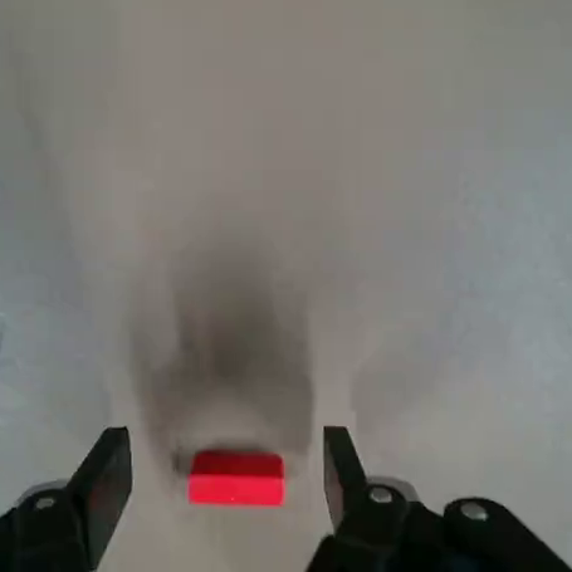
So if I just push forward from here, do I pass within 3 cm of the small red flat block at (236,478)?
Yes
